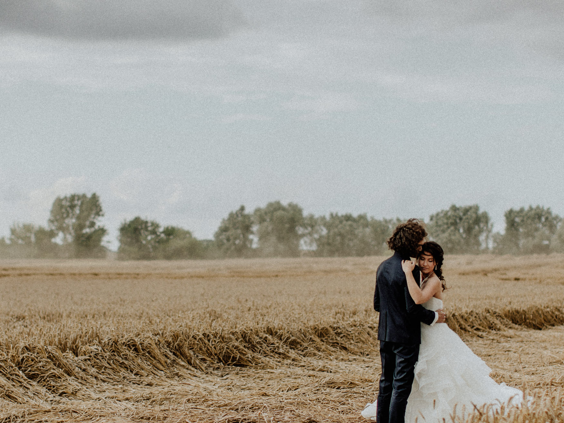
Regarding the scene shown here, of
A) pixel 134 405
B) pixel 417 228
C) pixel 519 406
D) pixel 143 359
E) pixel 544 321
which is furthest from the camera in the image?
pixel 544 321

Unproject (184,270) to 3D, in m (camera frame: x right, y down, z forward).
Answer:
(-7.13, 4.31, 47.53)

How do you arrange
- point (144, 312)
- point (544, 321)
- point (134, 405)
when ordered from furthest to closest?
point (544, 321), point (144, 312), point (134, 405)

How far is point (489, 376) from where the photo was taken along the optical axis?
7111mm

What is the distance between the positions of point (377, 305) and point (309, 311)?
7617mm

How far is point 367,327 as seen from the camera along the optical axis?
1354 centimetres

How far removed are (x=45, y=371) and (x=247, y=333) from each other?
3666mm

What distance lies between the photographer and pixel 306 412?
7.35 metres

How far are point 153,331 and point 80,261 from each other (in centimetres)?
5893

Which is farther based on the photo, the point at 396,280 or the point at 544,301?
the point at 544,301

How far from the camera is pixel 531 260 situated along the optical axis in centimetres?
4703

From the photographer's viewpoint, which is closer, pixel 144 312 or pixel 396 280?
pixel 396 280

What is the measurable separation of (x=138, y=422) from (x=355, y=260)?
5002cm

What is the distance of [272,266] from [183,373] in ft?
133

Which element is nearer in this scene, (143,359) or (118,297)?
(143,359)

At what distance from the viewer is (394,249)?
681cm

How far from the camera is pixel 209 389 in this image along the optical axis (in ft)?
30.4

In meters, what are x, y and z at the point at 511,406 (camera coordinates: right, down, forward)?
(1.66, 1.42, 4.83)

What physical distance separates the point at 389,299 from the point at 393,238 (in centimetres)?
62

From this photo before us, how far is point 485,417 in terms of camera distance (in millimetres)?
4581

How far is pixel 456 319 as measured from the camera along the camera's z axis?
586 inches

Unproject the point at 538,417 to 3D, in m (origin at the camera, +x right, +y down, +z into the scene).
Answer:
(1.71, 1.38, 4.46)

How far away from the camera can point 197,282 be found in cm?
3045
